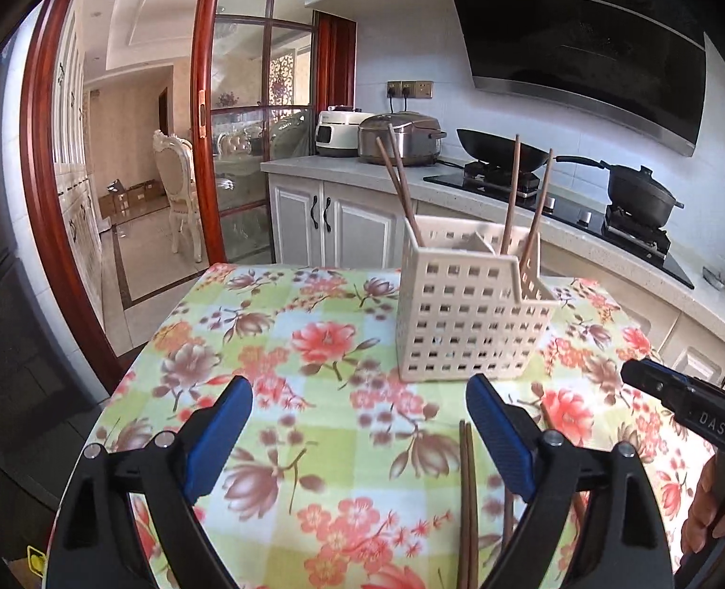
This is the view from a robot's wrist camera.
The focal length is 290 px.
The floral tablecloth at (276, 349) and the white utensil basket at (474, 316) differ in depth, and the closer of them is the white utensil basket.
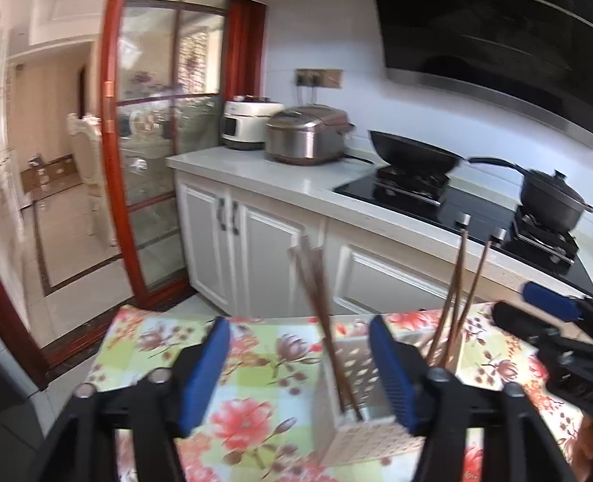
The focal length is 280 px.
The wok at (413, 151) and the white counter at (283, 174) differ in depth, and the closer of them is the wok.
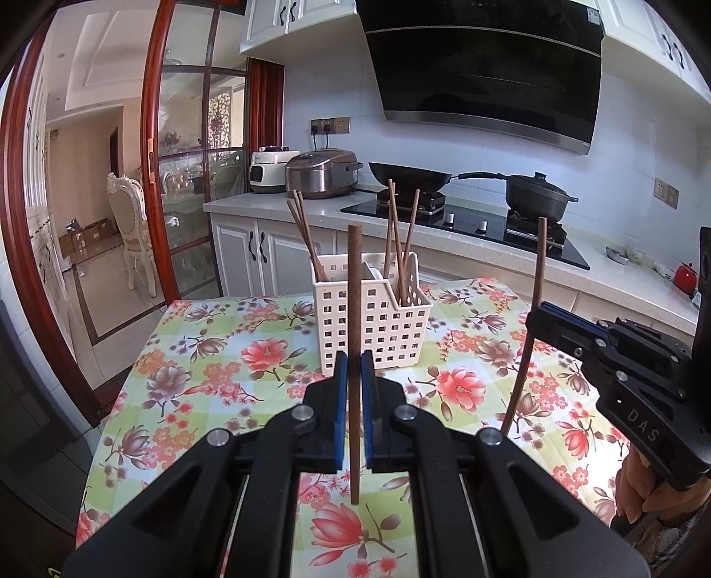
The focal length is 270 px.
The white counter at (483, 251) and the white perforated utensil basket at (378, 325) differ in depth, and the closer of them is the white perforated utensil basket.
